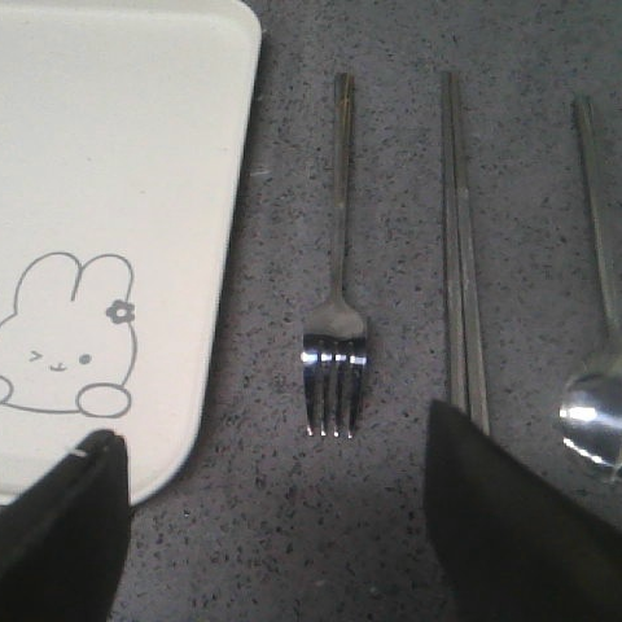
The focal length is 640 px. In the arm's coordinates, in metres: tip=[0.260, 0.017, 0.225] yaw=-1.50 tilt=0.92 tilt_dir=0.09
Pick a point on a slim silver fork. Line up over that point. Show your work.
Slim silver fork: pixel (337, 351)
Spot straight below the gripper: (295, 572)
Offset right in the image: about 0.019 m
Offset up in the image: about 0.076 m
Image right, in the arm's axes = (cos(yaw), sin(yaw)) = (cos(-1.50), sin(-1.50)) = (0.071, -0.997)
Image up, in the arm's axes = (-sin(yaw), cos(yaw)) = (0.997, 0.071)
Move = offset right * image right + offset up * image up = 0.019 * (0.071, -0.997) + 0.076 * (0.997, 0.071) = (0.077, -0.014) m
Target = tip + move = (0.260, 0.017) + (0.077, -0.014) = (0.337, 0.003) m
Distance to move = sqrt(0.077^2 + (-0.014)^2) = 0.078 m
Lined up to begin with (within 0.02 m)? 0.078 >= 0.02, so no
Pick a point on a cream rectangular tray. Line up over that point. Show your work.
Cream rectangular tray: pixel (53, 156)
Spot straight below the gripper: (295, 572)
Offset right in the image: about -0.106 m
Offset up in the image: about 0.182 m
Image right, in the arm's axes = (cos(yaw), sin(yaw)) = (cos(-1.50), sin(-1.50)) = (0.071, -0.997)
Image up, in the arm's axes = (-sin(yaw), cos(yaw)) = (0.997, 0.071)
Move = offset right * image right + offset up * image up = -0.106 * (0.071, -0.997) + 0.182 * (0.997, 0.071) = (0.174, 0.119) m
Target = tip + move = (0.260, 0.017) + (0.174, 0.119) = (0.434, 0.136) m
Distance to move = sqrt(0.174^2 + 0.119^2) = 0.211 m
Lined up to begin with (within 0.02 m)? 0.211 >= 0.02, so no
